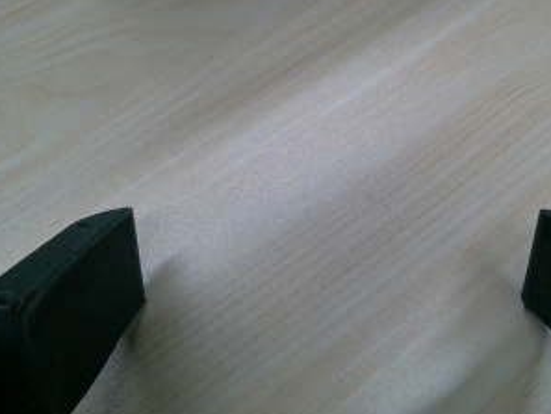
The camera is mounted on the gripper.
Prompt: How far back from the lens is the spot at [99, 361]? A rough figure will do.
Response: 3 in

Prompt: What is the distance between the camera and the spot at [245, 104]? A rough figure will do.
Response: 5 in

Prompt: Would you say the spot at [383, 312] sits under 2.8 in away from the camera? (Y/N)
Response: N

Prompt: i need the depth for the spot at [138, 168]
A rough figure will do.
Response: 5 in

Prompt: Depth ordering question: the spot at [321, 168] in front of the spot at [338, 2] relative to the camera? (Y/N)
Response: Y

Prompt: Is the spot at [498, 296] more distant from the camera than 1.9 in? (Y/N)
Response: Y

